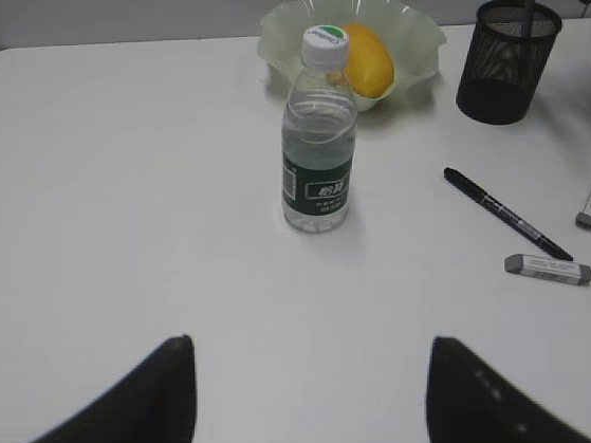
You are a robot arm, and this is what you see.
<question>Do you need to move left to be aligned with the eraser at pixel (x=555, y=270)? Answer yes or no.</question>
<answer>No.</answer>
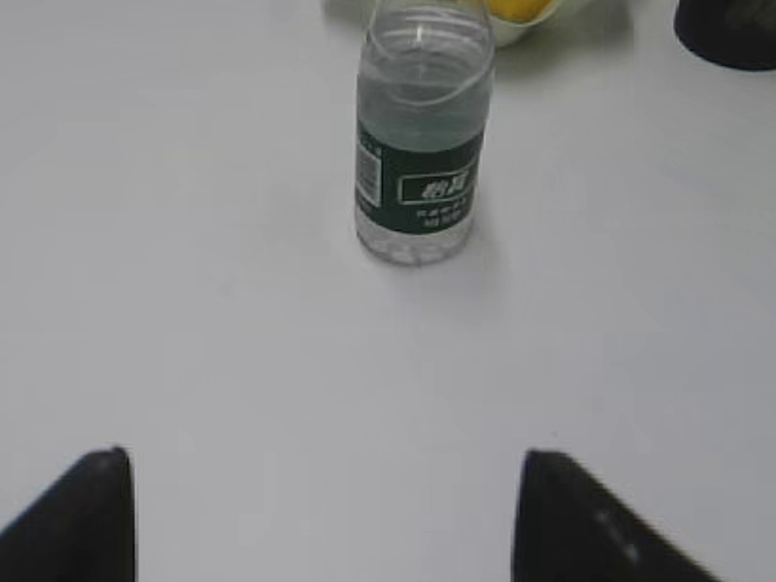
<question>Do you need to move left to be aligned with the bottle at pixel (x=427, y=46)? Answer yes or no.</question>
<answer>No.</answer>
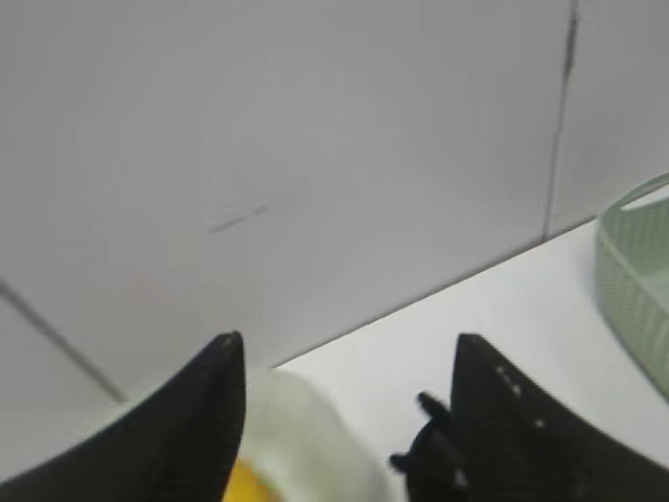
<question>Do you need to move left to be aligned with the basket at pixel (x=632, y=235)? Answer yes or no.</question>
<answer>No.</answer>
